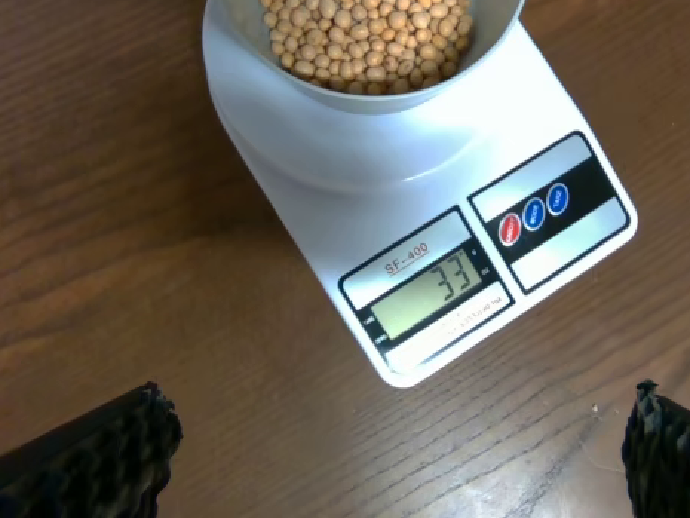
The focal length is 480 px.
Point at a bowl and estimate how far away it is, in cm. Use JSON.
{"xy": [497, 11], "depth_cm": 19.4}
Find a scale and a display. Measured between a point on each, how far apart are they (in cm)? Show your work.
Scale: pixel (451, 201), depth ≈ 22.8 cm
Display: pixel (448, 279), depth ≈ 22.7 cm
Gap across the image ≈ 3.7 cm
Depth gap = 22.8 - 22.7 = 0.1 cm
Straight-line distance = √(gap across the image² + depth gap²) = √(3.7² + 0.1²) = 3.7 cm
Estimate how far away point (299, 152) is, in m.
0.207
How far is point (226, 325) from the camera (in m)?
0.234
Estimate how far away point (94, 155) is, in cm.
23.8
